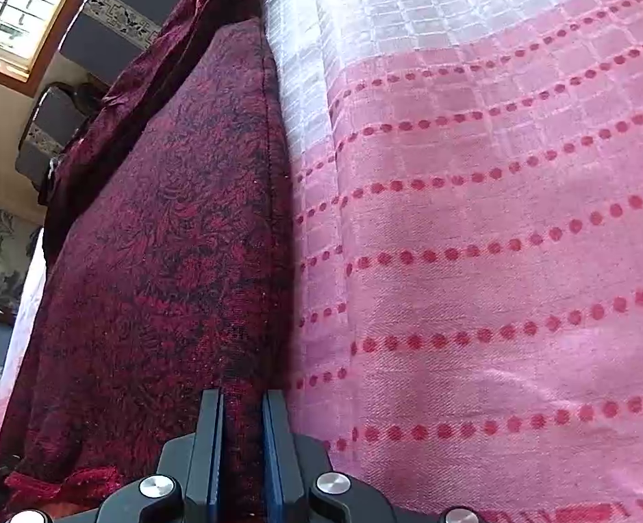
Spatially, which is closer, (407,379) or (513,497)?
(513,497)

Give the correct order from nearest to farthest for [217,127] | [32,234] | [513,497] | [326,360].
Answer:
[513,497], [326,360], [217,127], [32,234]

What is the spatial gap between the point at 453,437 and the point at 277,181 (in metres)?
0.113

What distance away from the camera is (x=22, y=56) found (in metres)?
1.447

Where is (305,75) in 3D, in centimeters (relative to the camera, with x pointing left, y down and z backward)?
(0.5, -8.8, -19.0)

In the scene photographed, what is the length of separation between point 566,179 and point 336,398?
0.083 metres

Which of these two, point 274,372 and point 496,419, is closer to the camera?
point 496,419

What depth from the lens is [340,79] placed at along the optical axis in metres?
0.147

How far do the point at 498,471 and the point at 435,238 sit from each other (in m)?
0.057

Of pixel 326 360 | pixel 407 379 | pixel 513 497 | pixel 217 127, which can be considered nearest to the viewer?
pixel 513 497

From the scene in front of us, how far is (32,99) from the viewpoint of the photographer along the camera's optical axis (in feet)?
4.961

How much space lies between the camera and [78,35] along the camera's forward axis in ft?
3.922

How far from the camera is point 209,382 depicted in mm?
116

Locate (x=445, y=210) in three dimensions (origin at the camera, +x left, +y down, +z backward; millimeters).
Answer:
(-32, -13, -107)

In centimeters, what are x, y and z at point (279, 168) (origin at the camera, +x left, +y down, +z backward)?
(1.6, -3.7, -16.6)

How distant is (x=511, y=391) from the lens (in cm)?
8.0

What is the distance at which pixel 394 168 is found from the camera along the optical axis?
0.119m

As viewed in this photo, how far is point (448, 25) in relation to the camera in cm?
13.0

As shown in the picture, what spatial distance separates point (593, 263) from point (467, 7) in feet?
0.339

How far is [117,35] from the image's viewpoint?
121.4 centimetres

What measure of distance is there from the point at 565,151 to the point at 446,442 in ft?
0.242

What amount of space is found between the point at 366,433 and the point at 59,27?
185.2 cm

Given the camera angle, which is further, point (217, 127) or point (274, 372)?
point (217, 127)
